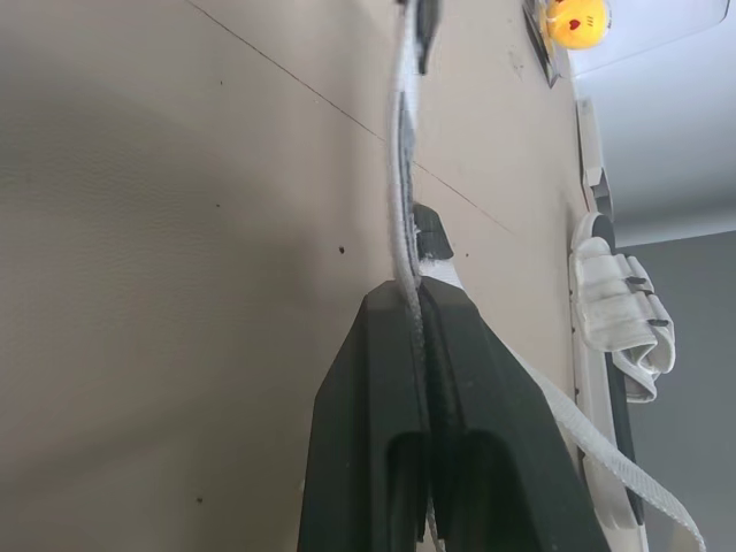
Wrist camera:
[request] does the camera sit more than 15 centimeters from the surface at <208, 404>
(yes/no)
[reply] No.
